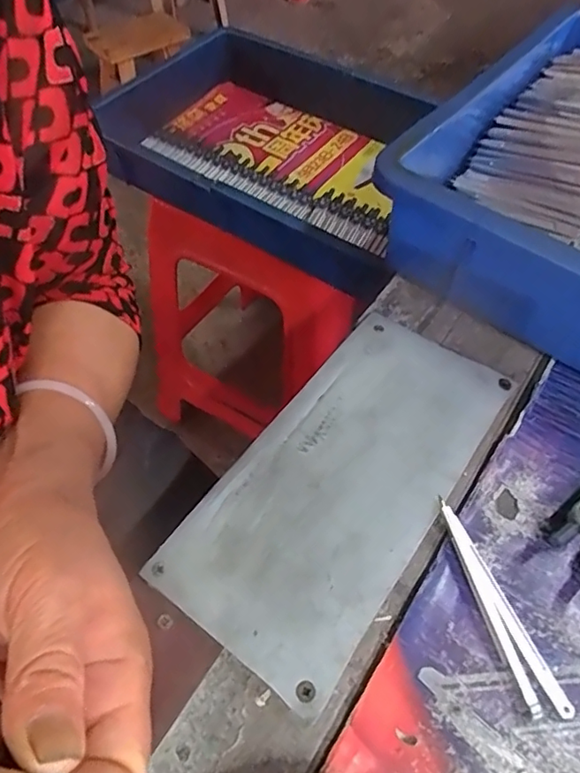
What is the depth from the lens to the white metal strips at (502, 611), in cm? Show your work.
Edge pixels: (439, 499), (573, 718)
Physical size across the line of sight ≈ 11.4 cm
Apparent size = √((573 - 439)² + (718 - 499)²) = 257 px
Focal length ≈ 560 px
Distance = focal length · physical size / apparent size = 560 · 11.4 / 257 = 24.8 cm
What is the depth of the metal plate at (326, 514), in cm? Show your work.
Edge pixels: (476, 362), (223, 648)
Physical size across the line of sight ≈ 19.1 cm
Apparent size = √((476 - 223)² + (648 - 362)²) = 382 px
Distance = focal length · physical size / apparent size = 560 · 19.1 / 382 = 28.0 cm
